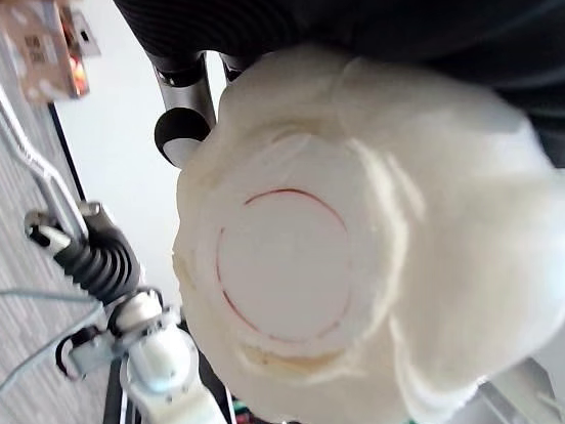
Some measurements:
Along the camera's viewing axis, the surface at (391, 77) is 61mm out.
The estimated depth of the surface at (304, 238) from the camera is 63mm.
The surface at (473, 370) sits 61mm from the camera.
The distance from the camera to the surface at (328, 234) comes out to 62mm.
The depth of the surface at (321, 172) is 61mm.
From the surface at (304, 238) to the surface at (321, 172) it is 14mm.
From the viewpoint of this photo, the surface at (493, 134) is 57mm away.
